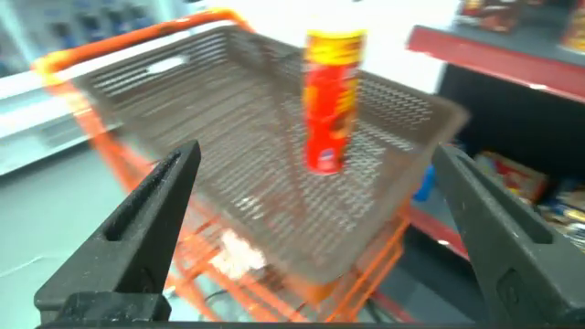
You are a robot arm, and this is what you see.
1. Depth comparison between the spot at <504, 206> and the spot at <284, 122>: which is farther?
The spot at <284, 122>.
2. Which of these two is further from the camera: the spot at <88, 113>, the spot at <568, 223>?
The spot at <568, 223>.
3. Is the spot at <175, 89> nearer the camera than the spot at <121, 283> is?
No.
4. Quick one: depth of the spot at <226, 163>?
47.2 centimeters.
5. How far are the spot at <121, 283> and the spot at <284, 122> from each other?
47.8 centimeters.
